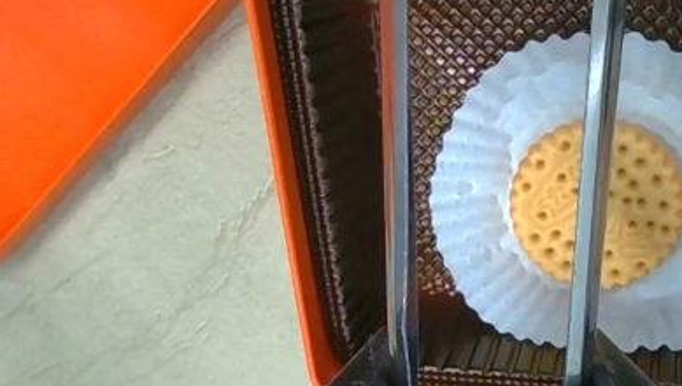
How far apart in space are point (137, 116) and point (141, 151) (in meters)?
0.012

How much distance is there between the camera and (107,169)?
0.899ft

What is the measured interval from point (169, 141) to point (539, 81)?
124 millimetres

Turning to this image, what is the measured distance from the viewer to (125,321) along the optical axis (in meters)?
0.296

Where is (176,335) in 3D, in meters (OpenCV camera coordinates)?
(-0.058, 0.052, 0.289)

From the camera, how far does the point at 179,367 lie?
294mm

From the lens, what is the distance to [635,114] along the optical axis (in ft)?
0.615

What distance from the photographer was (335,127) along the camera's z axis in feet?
0.618

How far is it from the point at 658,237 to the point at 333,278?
86 mm

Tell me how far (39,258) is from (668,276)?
22.1 centimetres

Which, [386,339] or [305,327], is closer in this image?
[386,339]

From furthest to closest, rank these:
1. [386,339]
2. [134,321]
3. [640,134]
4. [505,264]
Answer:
[134,321] → [505,264] → [640,134] → [386,339]

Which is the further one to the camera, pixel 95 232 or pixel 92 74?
pixel 95 232

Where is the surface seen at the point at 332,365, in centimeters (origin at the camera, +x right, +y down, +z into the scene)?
(-0.2, 4.4, 19.5)

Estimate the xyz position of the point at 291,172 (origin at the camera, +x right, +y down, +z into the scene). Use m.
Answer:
(-0.010, -0.004, 0.182)

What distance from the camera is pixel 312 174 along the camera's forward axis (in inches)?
7.26

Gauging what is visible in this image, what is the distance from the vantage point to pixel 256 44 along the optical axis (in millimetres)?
172

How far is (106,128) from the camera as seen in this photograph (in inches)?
10.05

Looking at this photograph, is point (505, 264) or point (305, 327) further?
point (505, 264)

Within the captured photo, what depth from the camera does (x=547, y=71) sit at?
19.1cm

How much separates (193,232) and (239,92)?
2.12 inches

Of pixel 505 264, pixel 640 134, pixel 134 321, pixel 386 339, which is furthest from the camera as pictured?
pixel 134 321

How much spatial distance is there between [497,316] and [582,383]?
90mm
